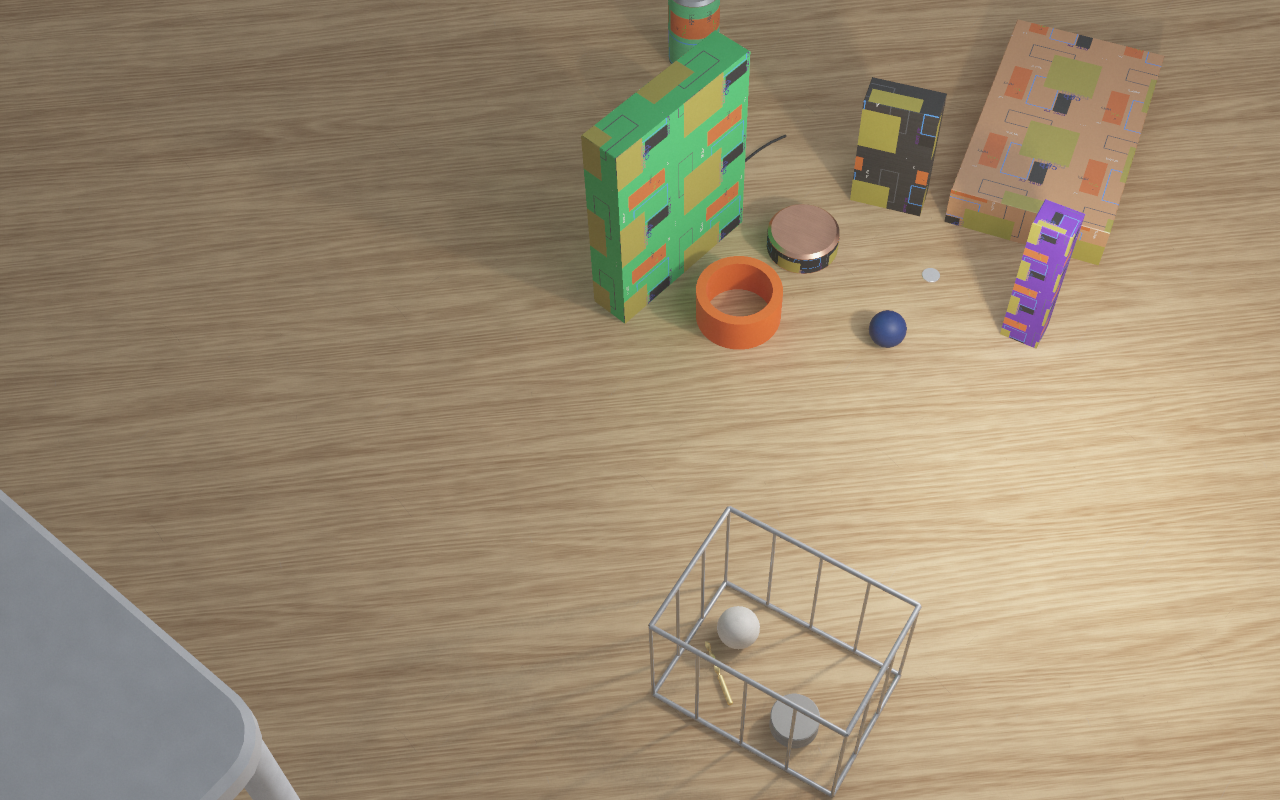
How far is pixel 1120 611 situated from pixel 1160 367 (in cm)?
31.7

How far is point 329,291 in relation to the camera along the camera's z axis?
1.801 m

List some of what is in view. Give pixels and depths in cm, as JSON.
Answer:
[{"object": "can", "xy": [803, 238], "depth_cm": 178.3}]

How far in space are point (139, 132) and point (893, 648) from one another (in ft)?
3.931

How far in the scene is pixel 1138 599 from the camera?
5.095ft

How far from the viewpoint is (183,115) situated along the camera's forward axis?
6.458ft

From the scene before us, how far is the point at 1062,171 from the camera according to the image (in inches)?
70.81

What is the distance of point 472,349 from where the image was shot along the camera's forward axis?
5.738 feet

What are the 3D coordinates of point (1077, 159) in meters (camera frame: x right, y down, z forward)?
(0.521, -0.287, 1.809)

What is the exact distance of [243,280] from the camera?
1814 mm

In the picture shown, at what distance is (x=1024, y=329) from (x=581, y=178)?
572 mm

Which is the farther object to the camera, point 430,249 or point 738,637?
point 430,249

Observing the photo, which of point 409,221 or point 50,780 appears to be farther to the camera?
point 409,221

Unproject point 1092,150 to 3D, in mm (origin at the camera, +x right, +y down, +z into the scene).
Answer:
(541, -299, 1816)

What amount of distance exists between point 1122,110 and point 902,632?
0.823 m

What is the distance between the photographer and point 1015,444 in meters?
1.660

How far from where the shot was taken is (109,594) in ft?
3.512

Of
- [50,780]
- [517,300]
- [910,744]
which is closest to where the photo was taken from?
[50,780]
